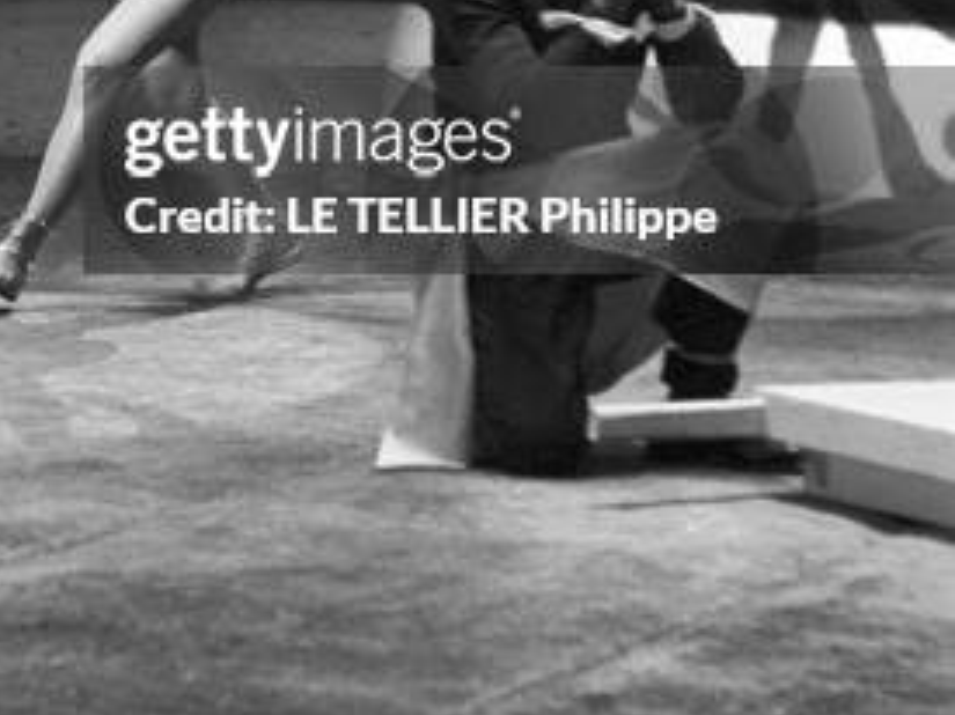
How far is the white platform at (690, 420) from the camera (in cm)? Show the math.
Edge pixels: (588, 423), (766, 417)
True size ≈ 34.8 cm
Apparent size = √((766 − 588)² + (423 − 417)²) = 178 px
Focal length ≈ 4220 px
Distance = focal length × true size ÷ apparent size = 4220 × 34.8 ÷ 178 = 825.0 cm
